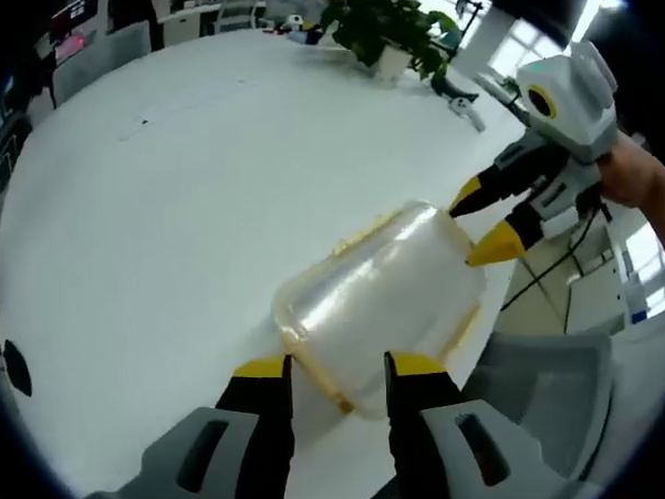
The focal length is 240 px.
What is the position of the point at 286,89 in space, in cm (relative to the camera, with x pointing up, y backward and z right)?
(31.2, -37.6, -9.3)

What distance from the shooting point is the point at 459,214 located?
199mm

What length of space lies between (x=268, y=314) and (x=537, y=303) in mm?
2077

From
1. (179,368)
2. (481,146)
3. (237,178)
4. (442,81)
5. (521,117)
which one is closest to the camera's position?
(179,368)

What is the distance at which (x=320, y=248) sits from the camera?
0.787ft

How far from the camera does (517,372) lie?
0.594 feet

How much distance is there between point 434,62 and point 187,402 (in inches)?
30.18

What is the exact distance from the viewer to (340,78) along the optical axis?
455 millimetres

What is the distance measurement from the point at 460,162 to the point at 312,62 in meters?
0.457

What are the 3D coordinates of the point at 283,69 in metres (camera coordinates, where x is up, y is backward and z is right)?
(0.423, -0.425, -0.118)

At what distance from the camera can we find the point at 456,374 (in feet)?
0.687

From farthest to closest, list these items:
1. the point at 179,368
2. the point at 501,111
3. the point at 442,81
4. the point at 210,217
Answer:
the point at 501,111 → the point at 442,81 → the point at 210,217 → the point at 179,368

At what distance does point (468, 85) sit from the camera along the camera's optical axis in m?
0.900

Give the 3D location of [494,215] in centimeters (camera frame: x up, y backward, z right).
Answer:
(6.2, -35.5, 29.6)

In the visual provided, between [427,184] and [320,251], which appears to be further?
[427,184]

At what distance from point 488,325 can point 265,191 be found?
1.070ft

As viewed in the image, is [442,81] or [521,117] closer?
[442,81]

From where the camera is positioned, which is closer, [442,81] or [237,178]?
[237,178]

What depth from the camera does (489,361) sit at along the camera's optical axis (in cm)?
22.7

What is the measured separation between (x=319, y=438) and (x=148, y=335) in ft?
0.587

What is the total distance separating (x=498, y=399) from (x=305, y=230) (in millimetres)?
296

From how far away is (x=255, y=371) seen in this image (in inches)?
3.37

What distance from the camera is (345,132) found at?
0.344 m
